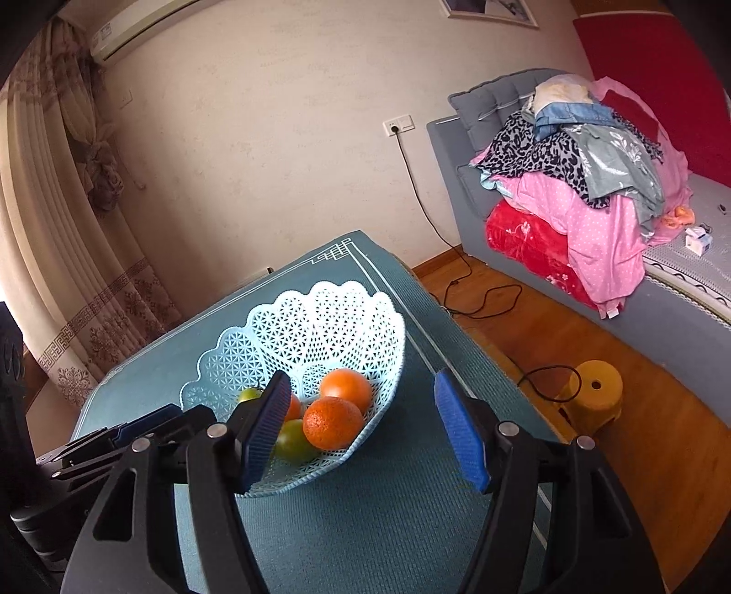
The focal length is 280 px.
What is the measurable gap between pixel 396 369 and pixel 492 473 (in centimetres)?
11.4

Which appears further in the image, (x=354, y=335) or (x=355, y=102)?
(x=355, y=102)

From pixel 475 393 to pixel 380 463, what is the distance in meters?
0.086

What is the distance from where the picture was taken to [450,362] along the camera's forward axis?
226 mm

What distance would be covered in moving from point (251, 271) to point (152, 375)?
1110 mm

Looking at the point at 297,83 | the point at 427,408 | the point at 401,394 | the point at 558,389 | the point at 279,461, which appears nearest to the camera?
the point at 279,461

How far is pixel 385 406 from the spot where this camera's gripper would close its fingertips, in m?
0.029

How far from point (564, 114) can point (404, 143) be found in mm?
901

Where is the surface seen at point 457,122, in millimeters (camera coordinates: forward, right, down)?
(1283, 533, -1012)

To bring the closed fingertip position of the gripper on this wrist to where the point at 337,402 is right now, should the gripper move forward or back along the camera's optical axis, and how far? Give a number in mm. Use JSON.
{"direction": "forward", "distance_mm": 40}

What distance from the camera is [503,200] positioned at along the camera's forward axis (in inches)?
49.03

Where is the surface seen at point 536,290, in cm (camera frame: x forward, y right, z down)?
(124.3, 89.0, -5.8)

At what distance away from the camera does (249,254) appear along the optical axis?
1406mm

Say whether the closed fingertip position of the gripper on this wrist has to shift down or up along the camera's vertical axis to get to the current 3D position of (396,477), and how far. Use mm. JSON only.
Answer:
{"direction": "down", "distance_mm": 80}

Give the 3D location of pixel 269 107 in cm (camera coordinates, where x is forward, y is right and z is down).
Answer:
(111.2, -47.1, -98.0)

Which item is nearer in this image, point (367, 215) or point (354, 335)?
point (354, 335)

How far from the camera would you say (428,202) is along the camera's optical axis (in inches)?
62.11

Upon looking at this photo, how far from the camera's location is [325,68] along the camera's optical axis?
108.7 cm

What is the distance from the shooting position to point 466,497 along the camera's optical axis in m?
0.131

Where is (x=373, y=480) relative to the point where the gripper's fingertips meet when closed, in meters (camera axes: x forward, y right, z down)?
(0.034, 0.006, 0.085)

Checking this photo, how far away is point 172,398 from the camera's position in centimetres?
32.2

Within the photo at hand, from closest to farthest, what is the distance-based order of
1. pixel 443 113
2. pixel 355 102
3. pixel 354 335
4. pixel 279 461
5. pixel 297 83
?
pixel 279 461 → pixel 354 335 → pixel 297 83 → pixel 355 102 → pixel 443 113

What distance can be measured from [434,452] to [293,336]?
7.51 inches

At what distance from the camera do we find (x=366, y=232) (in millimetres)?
1549

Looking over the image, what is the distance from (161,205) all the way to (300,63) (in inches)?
40.81

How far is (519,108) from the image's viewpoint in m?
1.188

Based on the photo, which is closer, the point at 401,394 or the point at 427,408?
the point at 427,408
